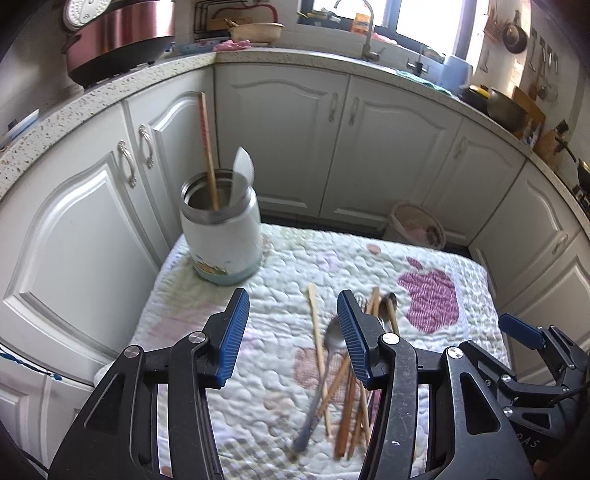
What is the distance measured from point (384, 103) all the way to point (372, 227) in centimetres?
58.4

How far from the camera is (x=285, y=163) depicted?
33.90 inches

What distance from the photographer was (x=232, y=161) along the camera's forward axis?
2.882 feet

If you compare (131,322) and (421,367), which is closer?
(421,367)

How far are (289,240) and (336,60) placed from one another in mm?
583

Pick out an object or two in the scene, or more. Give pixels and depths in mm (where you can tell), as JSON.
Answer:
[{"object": "quilted mat", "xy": [277, 266], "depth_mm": 327}, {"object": "metal spoon", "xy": [333, 336], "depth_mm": 264}, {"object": "white jar", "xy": [225, 236], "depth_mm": 238}, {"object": "white spoon", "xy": [243, 170], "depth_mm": 247}, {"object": "speckled counter", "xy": [110, 96]}, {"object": "rice cooker", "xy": [118, 33]}]

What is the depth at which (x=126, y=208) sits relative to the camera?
1.247 feet

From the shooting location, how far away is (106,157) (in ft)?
0.938

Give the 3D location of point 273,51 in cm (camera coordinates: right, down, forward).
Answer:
(-5.7, -58.5, 51.6)

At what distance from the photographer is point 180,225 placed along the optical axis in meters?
0.657

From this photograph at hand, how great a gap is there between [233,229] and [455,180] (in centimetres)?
97.6

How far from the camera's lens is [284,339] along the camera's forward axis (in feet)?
0.849

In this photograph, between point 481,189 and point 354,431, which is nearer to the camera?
point 354,431

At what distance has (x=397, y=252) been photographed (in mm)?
363

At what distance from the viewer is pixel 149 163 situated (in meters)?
0.427

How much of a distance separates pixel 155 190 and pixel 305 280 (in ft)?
1.418

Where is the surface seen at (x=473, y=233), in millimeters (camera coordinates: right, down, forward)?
(1019, -46, 974)

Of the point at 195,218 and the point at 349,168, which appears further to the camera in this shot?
the point at 349,168
